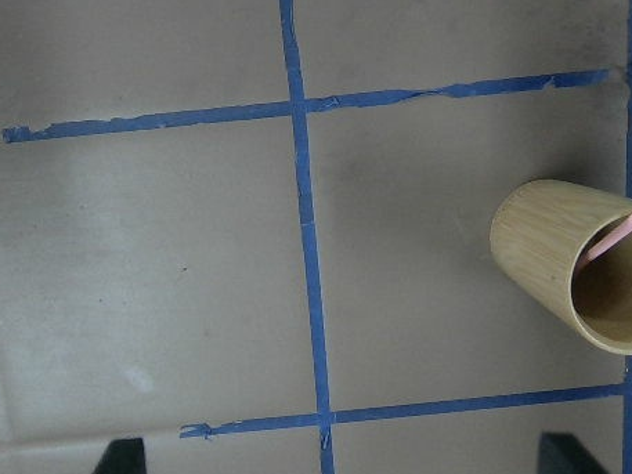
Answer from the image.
Estimate how far from the lens the point at (364, 463) is.
Options: 0.507 meters | 0.266 meters
0.507 meters
Distance from the point at (364, 463) to the point at (181, 355)?
Options: 0.082 meters | 0.166 meters | 0.335 meters
0.166 meters
how far away is the point at (487, 358) from the point at (524, 44)
Options: 0.134 meters | 0.231 meters
0.231 meters
